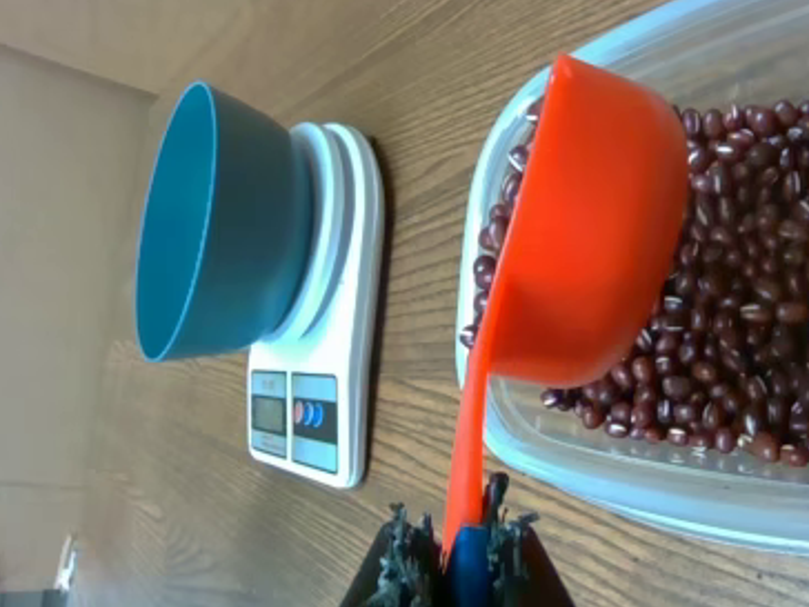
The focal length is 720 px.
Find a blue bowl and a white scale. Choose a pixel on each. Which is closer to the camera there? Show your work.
Blue bowl: at (227, 221), depth ≈ 36.1 cm
White scale: at (305, 376), depth ≈ 43.4 cm
Comparison: 36.1 < 43.4
Closer: blue bowl
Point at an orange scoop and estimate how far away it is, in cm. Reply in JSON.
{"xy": [598, 219], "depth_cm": 13.0}
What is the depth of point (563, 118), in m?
0.130
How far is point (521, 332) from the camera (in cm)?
13.1
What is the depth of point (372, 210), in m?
0.410
